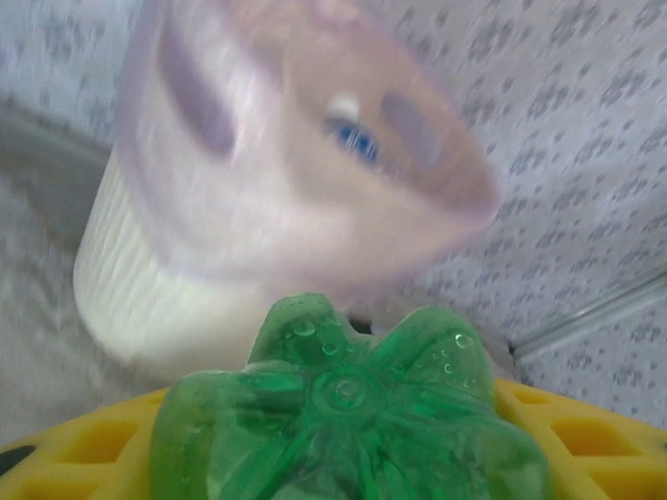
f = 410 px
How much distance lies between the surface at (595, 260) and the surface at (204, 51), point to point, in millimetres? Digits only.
760
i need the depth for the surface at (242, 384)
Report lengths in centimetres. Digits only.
6.8
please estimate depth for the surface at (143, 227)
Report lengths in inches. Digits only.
9.4
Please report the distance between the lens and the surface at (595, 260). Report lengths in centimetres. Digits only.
72.5
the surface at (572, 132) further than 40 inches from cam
No
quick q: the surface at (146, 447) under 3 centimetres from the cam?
No
